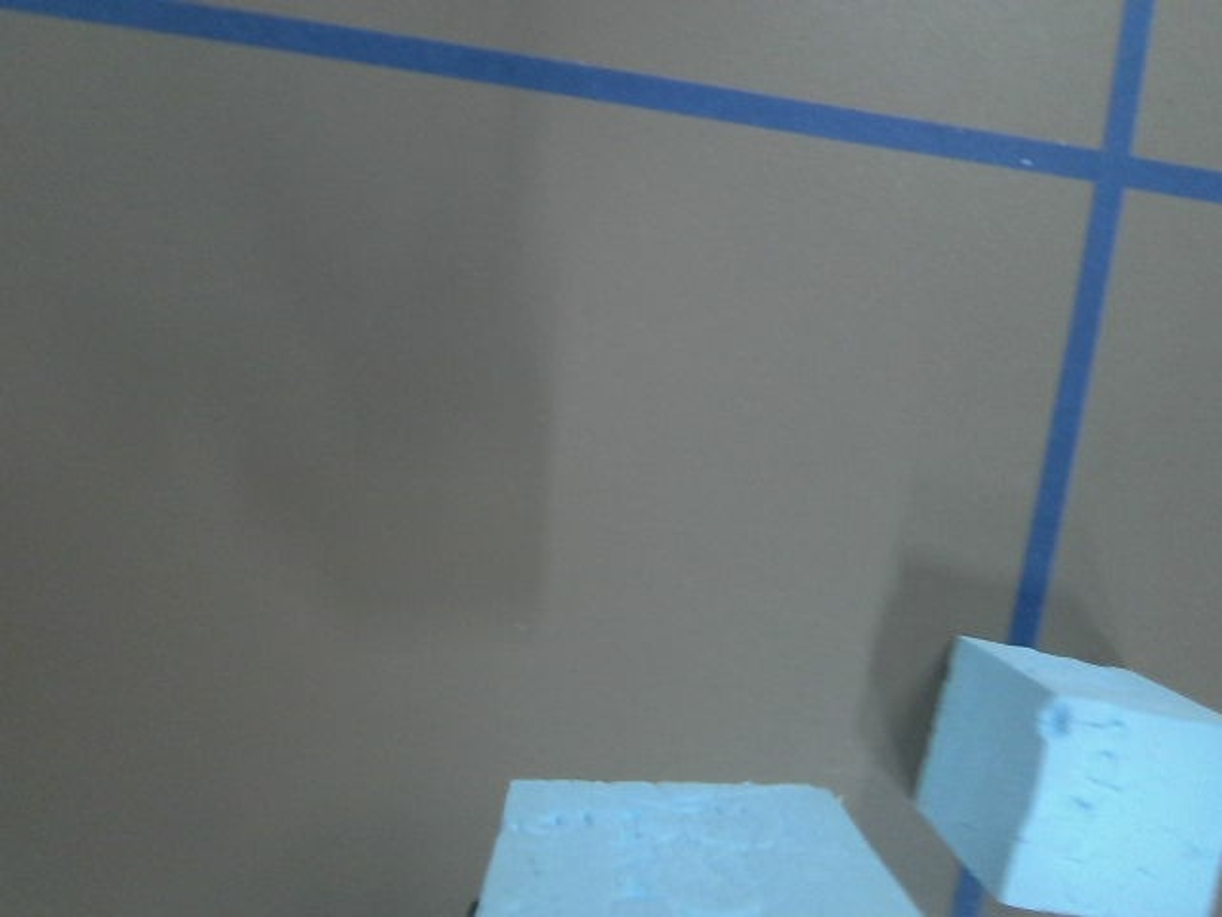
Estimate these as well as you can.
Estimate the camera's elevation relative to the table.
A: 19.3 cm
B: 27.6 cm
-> B: 27.6 cm
